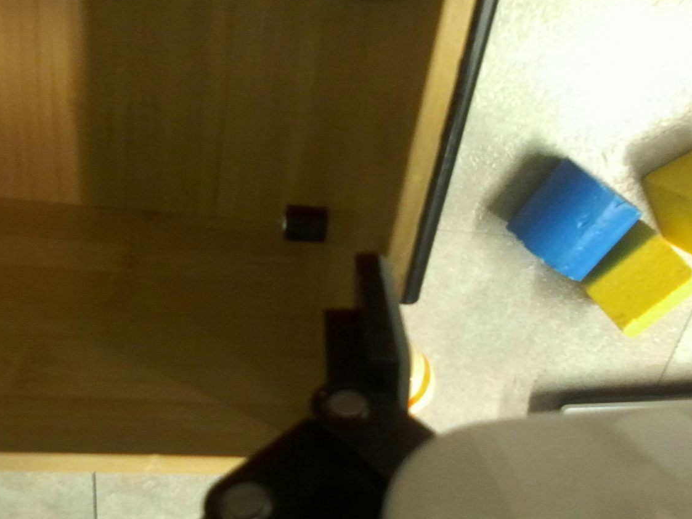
distance the drawer located at (32, 334) and the surface at (123, 367)
3cm.
From this vantage point, how far off is the drawer located at (32, 334)?
19cm.
Hey, which is nearer the camera, the surface at (123, 367) or the surface at (5, 437)?
The surface at (5, 437).
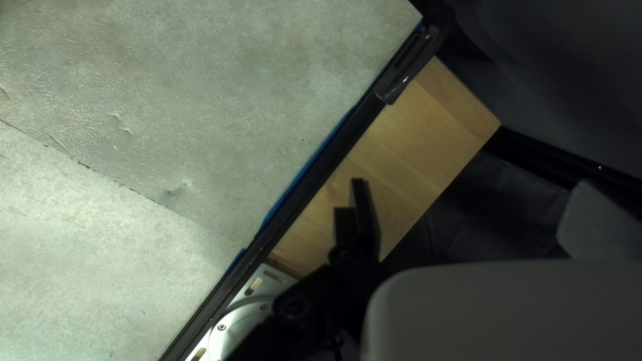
distance the wooden strip located at (435, 127) and the surface at (29, 347)
51cm.
From this vantage point, how far off is the surface at (185, 18)?
31cm.
Hey, which is nearer the camera, the surface at (412, 221) or the surface at (92, 38)?
The surface at (92, 38).
